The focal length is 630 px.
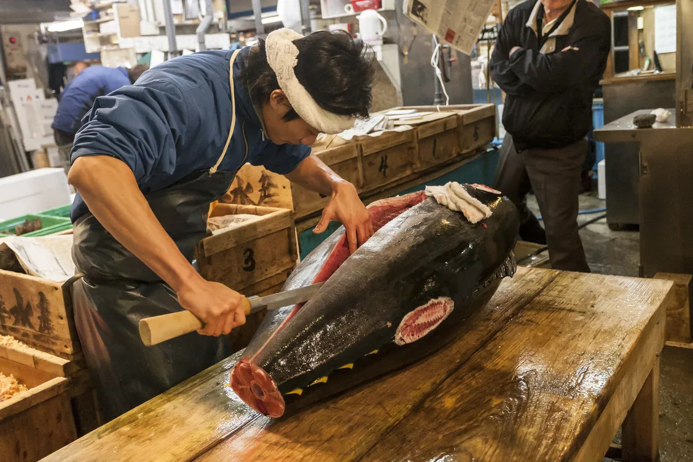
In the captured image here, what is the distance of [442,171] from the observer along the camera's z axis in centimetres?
486

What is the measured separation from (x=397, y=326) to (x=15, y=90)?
901cm

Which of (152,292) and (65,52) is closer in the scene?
(152,292)

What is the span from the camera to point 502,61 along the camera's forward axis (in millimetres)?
3953

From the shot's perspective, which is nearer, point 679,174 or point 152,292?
point 152,292

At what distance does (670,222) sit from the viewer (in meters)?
3.82

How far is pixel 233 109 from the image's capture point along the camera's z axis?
1970 millimetres

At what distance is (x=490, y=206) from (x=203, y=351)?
1.10 metres

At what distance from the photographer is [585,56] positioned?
366 cm

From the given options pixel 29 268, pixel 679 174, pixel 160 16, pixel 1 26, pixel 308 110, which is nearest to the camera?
pixel 308 110

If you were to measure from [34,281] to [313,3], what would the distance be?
672 cm

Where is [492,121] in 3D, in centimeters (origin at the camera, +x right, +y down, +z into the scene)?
(128, -96, 556)

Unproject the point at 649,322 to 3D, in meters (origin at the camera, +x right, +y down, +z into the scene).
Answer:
(0.95, 0.29, 1.99)

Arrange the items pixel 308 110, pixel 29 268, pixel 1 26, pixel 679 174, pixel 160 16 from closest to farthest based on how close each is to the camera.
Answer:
1. pixel 308 110
2. pixel 29 268
3. pixel 679 174
4. pixel 160 16
5. pixel 1 26

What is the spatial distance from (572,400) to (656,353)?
2.81 feet

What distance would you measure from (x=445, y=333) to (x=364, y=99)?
738 millimetres

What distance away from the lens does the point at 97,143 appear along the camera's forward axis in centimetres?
156

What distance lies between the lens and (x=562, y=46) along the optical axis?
380 cm

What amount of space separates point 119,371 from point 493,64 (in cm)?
298

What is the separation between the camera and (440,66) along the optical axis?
18.6 ft

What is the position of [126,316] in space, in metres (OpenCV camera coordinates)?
(-0.72, 0.28, 2.07)

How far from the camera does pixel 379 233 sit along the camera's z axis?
1.94m

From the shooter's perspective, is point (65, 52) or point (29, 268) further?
point (65, 52)
